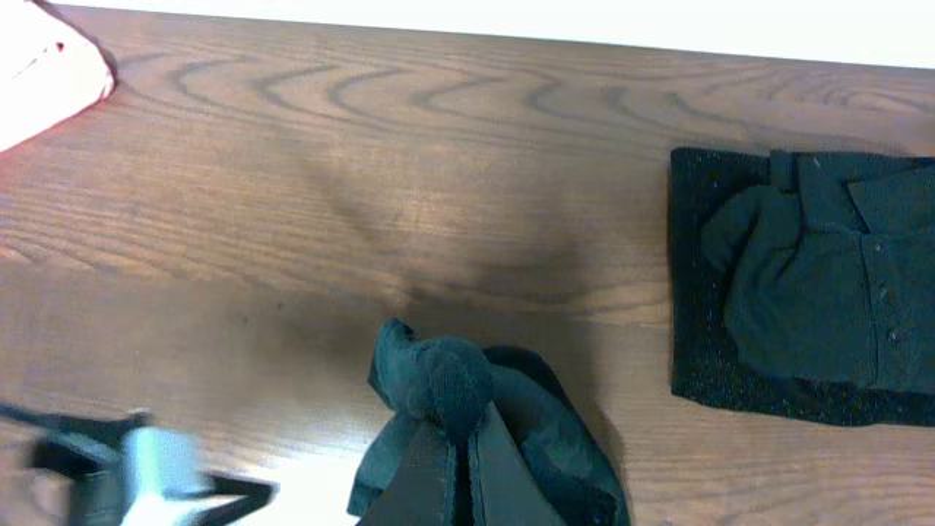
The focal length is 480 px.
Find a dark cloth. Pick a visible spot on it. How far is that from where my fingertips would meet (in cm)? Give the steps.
Where the fingertips would meet: at (462, 434), depth ≈ 9.5 cm
Dark cloth: at (804, 227), depth ≈ 41.9 cm
Ahead = object depth − fingertip depth = 41.9 − 9.5 = 32.4 cm
Right of the fingertips ≈ 30.4 cm
Down from the fingertips ≈ -6.5 cm
Distance = √(ahead² + right² + down²) = √(32.4² + 30.4² + (-6.5)²) = 44.9 cm
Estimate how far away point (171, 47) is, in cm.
59.6
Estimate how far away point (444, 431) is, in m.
0.076
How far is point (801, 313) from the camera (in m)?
0.403
